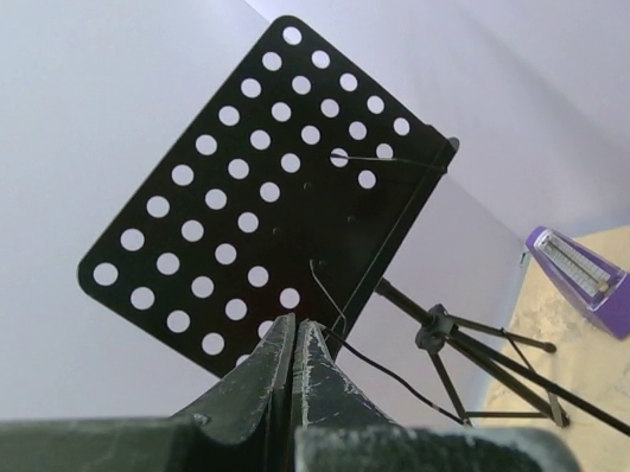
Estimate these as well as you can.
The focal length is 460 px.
Given 0.5 meters, is point (32, 170) nearer the camera than that? Return a boolean.

False

Find out if point (145, 74) is farther than 2 meters from the camera
Return a boolean.

False

Estimate, in the real 3D scene, the distance from point (188, 402) to point (552, 469). Tell me briefly.

~0.744 meters

Is point (552, 469) nearer the camera than point (71, 106), or is it the reverse? Answer in a sentence.

That would be point (552, 469).

Looking at this photo, what's the depth of point (65, 287)? Answer in a sentence.

Its depth is about 0.672 meters.

depth of point (188, 402)
Tell me briefly.

About 0.702 meters from the camera.

